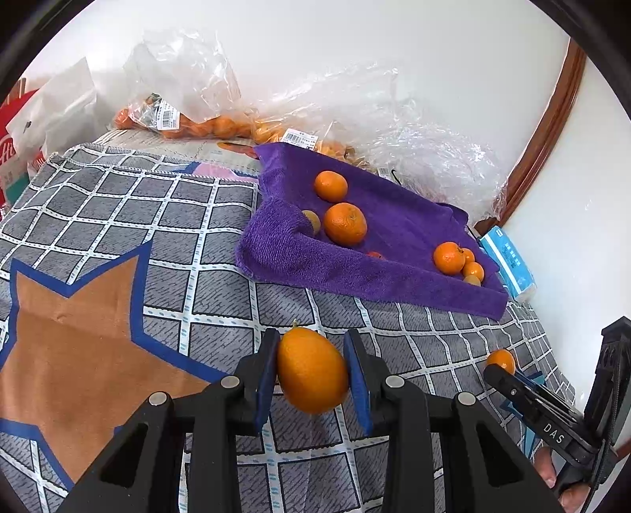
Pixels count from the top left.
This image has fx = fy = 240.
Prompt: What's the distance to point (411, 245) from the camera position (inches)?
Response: The camera is 11.8 inches from point (411, 245).

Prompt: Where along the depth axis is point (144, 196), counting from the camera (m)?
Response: Its depth is about 0.178 meters.

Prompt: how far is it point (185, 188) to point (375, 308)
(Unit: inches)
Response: Straight line: 8.1 inches.

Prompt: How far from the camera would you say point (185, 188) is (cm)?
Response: 20.5 centimeters or so.

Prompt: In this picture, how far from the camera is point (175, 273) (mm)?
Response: Point (175, 273) sits about 137 millimeters away.

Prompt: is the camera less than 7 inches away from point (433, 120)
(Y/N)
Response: N

